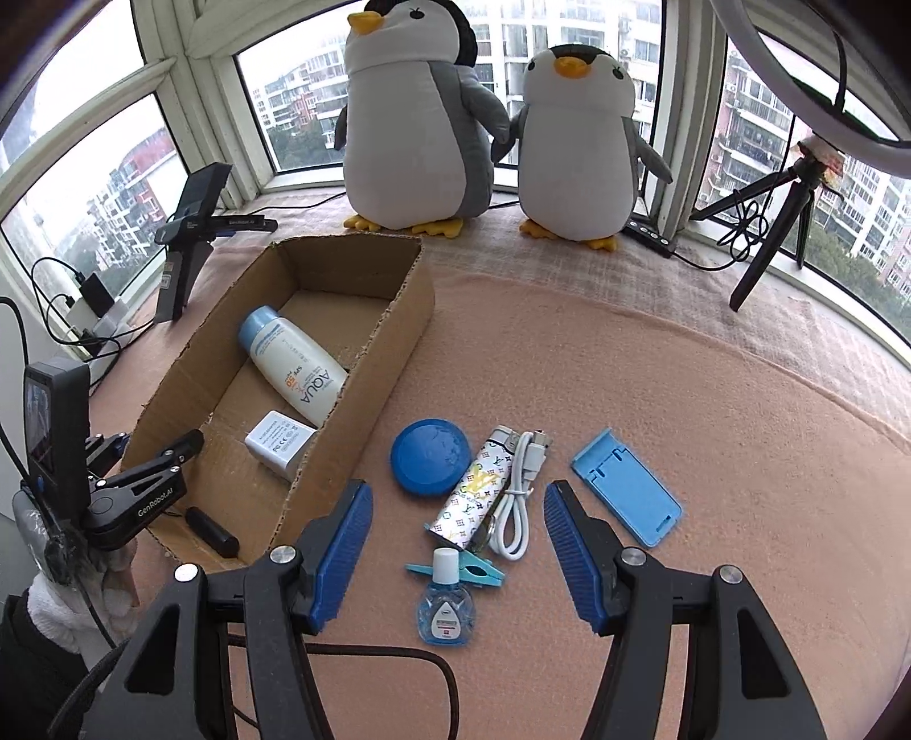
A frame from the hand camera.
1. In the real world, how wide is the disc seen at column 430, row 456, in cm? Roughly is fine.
Approximately 5 centimeters.
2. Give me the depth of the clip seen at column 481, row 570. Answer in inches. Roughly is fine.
Approximately 7 inches.
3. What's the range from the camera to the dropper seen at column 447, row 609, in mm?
Approximately 155 millimeters.
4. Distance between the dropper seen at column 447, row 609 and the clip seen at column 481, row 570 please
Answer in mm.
Approximately 31 millimeters.
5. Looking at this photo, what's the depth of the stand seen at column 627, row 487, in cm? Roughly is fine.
Approximately 19 centimeters.
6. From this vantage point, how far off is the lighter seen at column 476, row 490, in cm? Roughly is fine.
Approximately 19 centimeters.
